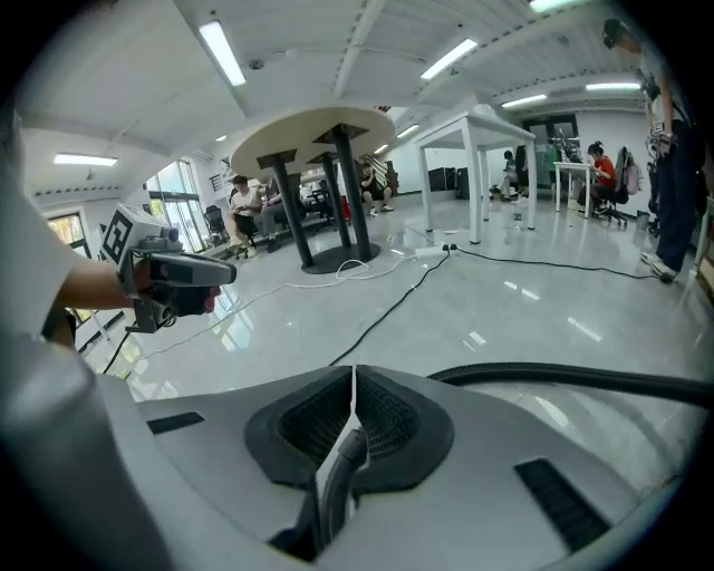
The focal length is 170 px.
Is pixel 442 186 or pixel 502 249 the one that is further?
pixel 442 186

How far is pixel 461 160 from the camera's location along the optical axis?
12.318 ft

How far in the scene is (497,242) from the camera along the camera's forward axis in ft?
2.904

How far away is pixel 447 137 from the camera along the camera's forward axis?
853mm

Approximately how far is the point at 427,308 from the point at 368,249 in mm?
606

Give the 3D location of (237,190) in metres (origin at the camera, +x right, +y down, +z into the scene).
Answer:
(-1.750, -1.377, 2.059)

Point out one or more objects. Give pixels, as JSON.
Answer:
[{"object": "hose", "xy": [580, 379]}]

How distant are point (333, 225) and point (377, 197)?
168.0 cm

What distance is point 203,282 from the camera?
0.158m

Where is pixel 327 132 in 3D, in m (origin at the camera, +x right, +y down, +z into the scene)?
(-0.131, -0.753, 0.680)

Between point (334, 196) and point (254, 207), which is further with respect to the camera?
point (254, 207)

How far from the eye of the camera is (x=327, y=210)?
8.322 feet

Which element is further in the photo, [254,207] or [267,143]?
[254,207]

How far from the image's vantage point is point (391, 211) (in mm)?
3745

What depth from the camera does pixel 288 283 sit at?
0.955m

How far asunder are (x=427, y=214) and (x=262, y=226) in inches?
82.36

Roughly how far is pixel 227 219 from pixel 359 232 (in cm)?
229.2

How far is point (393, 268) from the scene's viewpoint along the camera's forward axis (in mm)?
834
